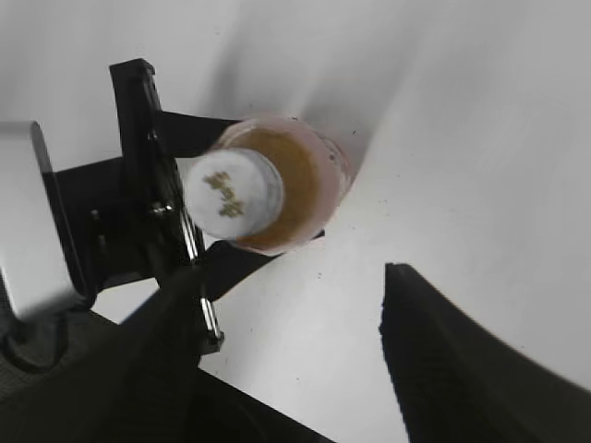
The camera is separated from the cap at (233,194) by 134 mm.
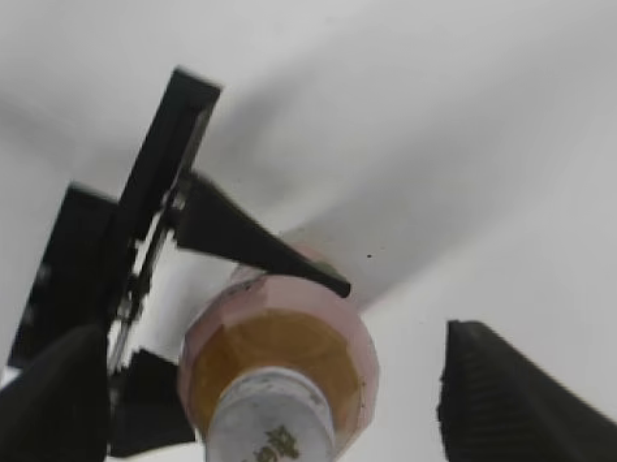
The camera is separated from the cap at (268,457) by 131 mm.
